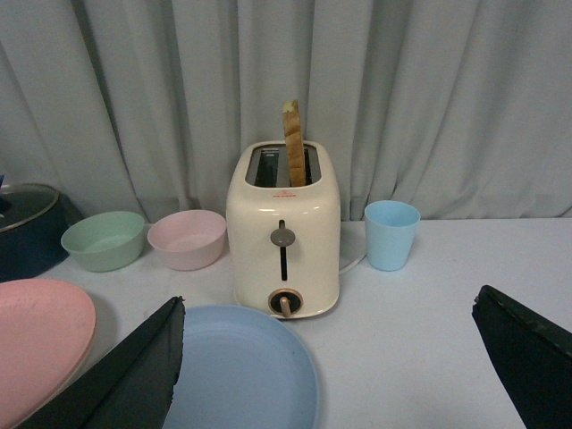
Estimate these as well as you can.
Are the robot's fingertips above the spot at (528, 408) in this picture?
yes
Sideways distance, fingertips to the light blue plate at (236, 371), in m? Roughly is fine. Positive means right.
-0.06
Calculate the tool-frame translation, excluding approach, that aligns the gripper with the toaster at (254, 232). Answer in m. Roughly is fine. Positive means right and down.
(-0.04, 0.13)
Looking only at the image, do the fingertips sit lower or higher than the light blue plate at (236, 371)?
higher
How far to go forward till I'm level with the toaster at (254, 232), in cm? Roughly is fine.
24
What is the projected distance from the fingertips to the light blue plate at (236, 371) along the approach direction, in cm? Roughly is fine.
17
